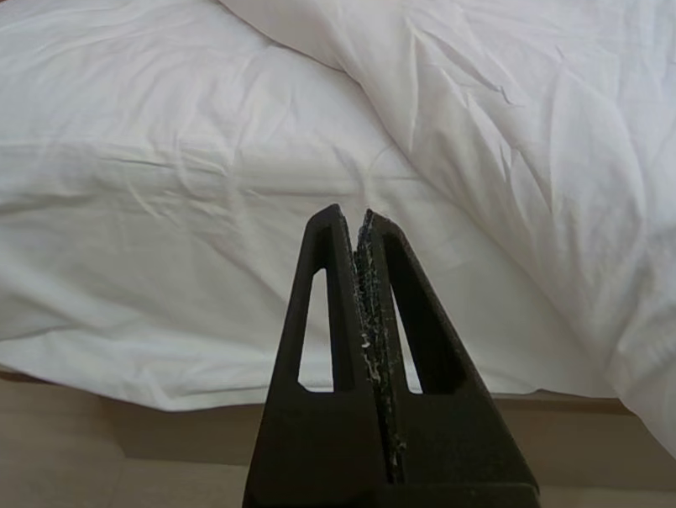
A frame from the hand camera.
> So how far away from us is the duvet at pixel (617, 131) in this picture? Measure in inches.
13.3 inches.
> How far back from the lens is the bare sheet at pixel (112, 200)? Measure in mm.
442 millimetres.
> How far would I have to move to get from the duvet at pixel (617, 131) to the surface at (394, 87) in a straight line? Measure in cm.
15.0 centimetres.
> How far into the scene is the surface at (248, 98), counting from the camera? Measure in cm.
44.5 centimetres.
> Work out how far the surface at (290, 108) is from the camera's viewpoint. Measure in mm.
438 millimetres.
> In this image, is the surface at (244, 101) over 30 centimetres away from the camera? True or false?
True.
